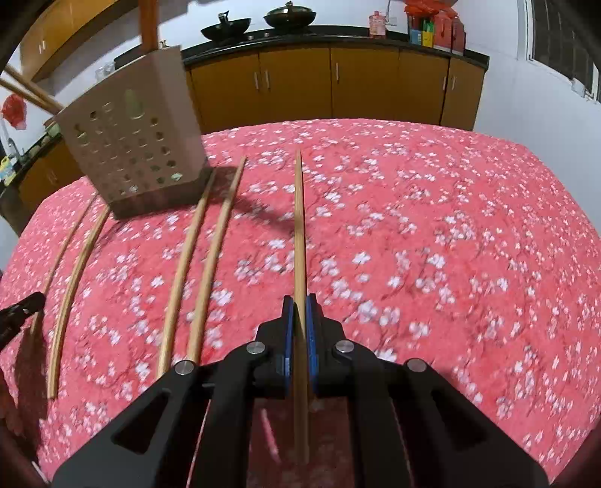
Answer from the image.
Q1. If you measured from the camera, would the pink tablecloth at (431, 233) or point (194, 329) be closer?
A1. point (194, 329)

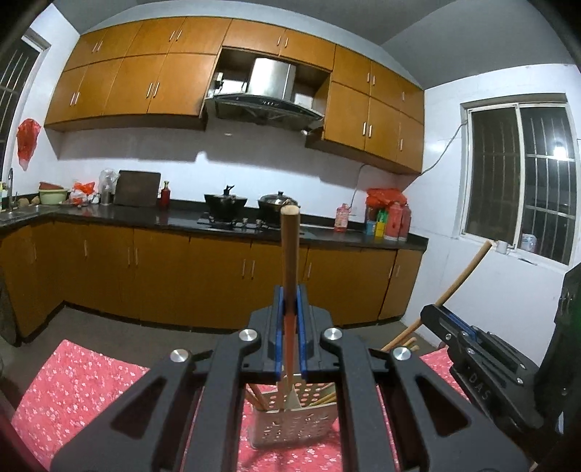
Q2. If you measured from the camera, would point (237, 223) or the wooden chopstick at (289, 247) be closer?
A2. the wooden chopstick at (289, 247)

